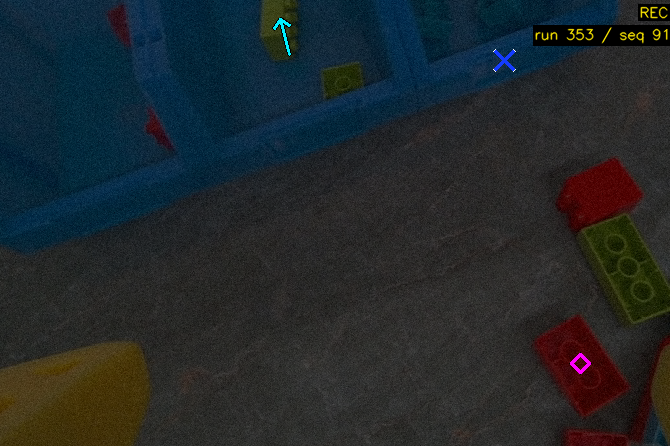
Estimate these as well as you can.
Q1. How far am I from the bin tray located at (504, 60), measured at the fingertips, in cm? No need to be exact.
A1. 30

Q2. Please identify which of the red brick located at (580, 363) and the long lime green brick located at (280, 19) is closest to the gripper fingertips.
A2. red brick

